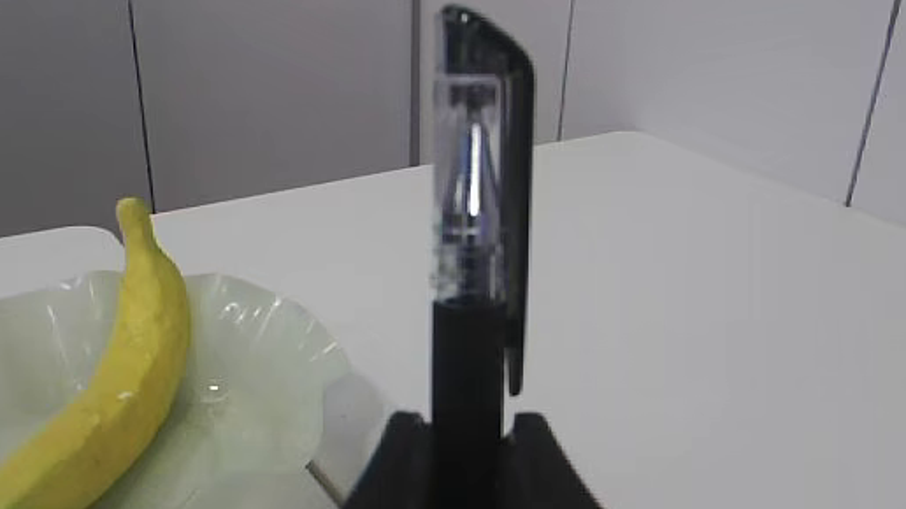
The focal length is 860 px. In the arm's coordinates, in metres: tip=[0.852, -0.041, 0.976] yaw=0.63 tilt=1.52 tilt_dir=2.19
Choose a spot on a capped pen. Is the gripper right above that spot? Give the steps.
Capped pen: pixel (473, 311)
Going straight down, the gripper lands at: (462, 439)
Error right in the picture ≈ -0.001 m
Error up in the picture ≈ -0.005 m, ignoring height (the point only appears above the landing spot because of the viewpoint)
Picture right, in the arm's axes = (cos(yaw), sin(yaw)) = (cos(0.63), sin(0.63)) = (0.808, 0.589)
Picture up, in the arm's axes = (-sin(yaw), cos(yaw)) = (-0.589, 0.808)
Move = error right · picture right + error up · picture up = -0.001 · (0.808, 0.589) + (-0.005) · (-0.589, 0.808) = (0.002, -0.005) m
Goal = tip + move = (0.852, -0.041) + (0.002, -0.005) = (0.854, -0.046) m
Length of the move = √(0.002² + (-0.005)²) = 0.005 m
Lined up (within 0.02 m)? 0.005 < 0.02, so yes
